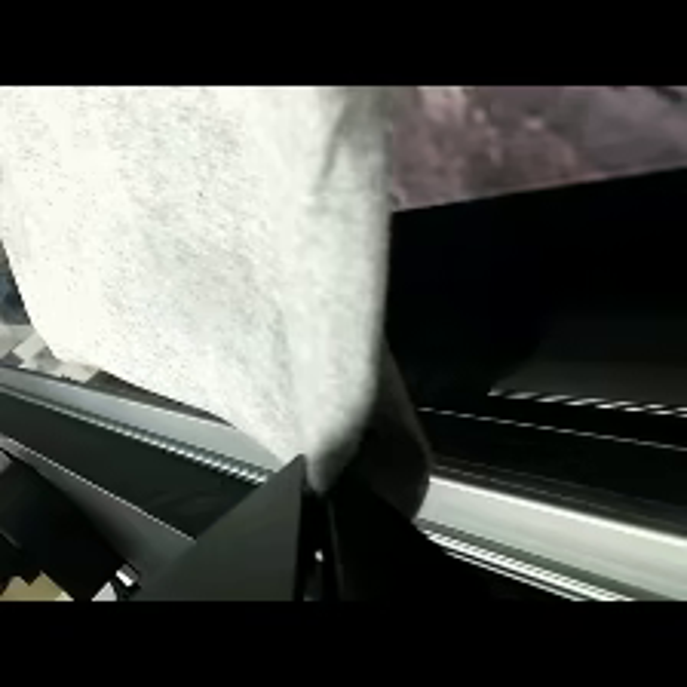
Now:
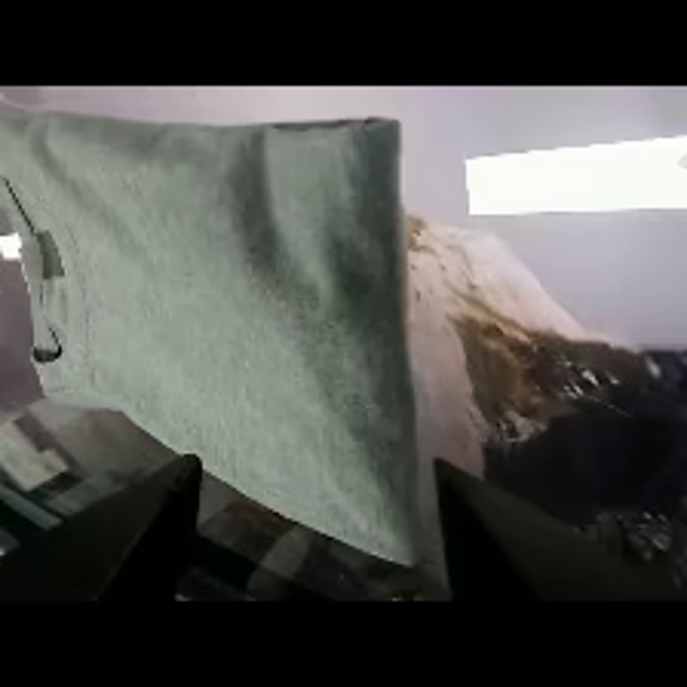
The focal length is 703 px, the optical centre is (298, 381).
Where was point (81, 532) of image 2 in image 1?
on the gripper
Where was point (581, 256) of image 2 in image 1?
out of view
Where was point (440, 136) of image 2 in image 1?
out of view
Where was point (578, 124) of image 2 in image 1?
out of view
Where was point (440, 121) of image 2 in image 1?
out of view
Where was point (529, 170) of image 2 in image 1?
out of view
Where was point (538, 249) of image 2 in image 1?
out of view
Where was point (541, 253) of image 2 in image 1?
out of view
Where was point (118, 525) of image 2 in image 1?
on the gripper
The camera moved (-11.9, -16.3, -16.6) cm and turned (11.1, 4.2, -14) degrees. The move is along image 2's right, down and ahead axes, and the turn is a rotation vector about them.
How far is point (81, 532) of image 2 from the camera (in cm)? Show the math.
Same point in image 1: it moves with the camera, so can't triangulate
Depth by eye ≈ 12.0 cm
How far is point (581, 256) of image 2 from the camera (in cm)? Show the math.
Same point in image 1: out of view, so can't triangulate
Depth by eye ≈ 22.6 cm
